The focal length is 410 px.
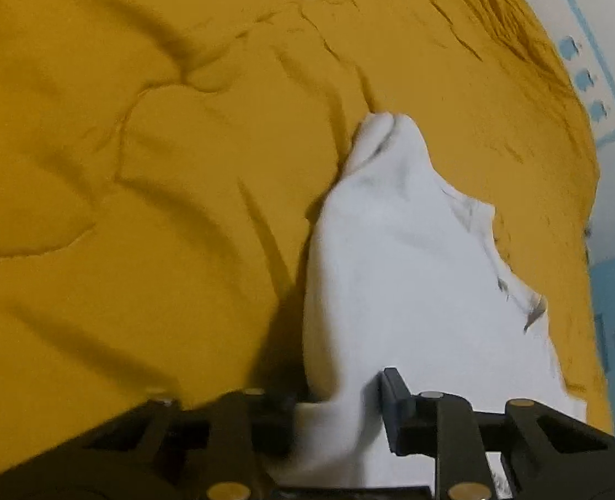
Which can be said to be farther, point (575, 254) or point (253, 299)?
point (575, 254)

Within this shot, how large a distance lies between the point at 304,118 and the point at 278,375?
0.156 meters

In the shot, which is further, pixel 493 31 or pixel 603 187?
pixel 603 187

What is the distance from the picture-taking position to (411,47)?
1.503ft

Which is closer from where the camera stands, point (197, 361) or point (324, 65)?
point (197, 361)

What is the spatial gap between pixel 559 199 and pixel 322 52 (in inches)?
40.55

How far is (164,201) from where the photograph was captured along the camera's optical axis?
148 mm

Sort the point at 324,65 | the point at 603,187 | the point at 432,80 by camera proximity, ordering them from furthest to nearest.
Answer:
the point at 603,187
the point at 432,80
the point at 324,65

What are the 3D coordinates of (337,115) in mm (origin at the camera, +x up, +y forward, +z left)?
(95, 275, -20)

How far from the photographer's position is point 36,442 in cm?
8.6

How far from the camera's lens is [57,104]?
0.396ft

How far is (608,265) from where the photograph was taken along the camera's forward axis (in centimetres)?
195.7

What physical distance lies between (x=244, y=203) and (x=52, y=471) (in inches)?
5.48

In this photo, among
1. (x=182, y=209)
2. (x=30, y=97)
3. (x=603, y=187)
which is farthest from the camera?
(x=603, y=187)

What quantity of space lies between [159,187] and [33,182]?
0.168 ft

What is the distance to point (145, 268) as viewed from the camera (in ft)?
0.438

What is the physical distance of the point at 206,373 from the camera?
5.37 inches

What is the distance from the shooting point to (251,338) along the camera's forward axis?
0.157 metres

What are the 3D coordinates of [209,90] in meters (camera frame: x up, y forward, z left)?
(0.080, 0.190, 0.050)

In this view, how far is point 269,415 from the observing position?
3.78 inches

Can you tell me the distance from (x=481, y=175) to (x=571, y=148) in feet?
3.946

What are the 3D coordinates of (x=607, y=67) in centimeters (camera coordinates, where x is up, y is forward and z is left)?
(87.3, 135.1, -132.7)

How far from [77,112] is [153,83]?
45mm
